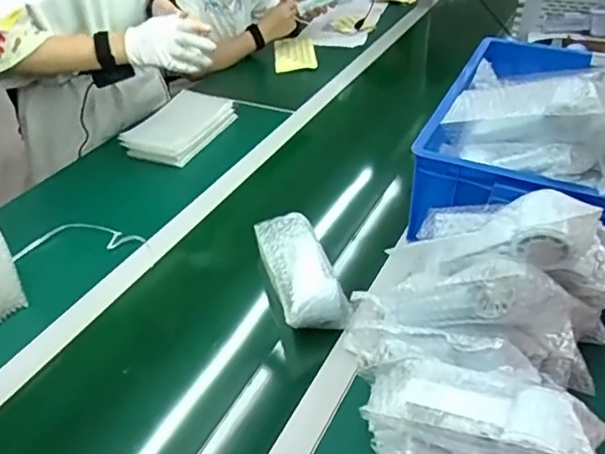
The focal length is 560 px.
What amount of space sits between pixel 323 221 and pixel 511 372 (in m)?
1.258

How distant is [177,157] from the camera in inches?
40.46

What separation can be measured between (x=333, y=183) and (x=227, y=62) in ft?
1.606

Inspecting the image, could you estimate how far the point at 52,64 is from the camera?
918 millimetres

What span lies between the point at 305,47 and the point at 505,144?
860 millimetres

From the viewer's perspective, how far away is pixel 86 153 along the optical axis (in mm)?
1108

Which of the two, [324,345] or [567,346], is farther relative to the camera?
[324,345]

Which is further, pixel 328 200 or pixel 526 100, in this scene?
pixel 328 200

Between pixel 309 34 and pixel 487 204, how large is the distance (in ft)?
3.094

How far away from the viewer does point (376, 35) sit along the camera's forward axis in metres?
1.631

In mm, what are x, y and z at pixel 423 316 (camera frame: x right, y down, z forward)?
(127, 95, 594)

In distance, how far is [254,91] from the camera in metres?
1.432

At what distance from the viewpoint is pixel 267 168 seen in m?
1.673

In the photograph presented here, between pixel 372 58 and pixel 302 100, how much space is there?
12.84 inches

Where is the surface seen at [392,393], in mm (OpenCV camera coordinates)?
(89, 165, 557)

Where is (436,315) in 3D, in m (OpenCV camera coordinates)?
(0.138, 0.091, 0.580)

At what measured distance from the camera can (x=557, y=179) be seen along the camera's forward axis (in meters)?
0.676

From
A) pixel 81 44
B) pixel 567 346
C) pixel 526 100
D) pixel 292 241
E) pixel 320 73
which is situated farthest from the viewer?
pixel 320 73

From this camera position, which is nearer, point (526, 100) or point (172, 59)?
point (526, 100)

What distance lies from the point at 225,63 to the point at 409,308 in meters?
1.035

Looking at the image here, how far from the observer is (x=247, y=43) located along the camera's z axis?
143.4 centimetres

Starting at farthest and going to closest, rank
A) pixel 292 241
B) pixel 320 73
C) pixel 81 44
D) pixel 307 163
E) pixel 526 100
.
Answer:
pixel 307 163
pixel 320 73
pixel 81 44
pixel 292 241
pixel 526 100

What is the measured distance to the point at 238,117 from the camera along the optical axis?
118.5 centimetres
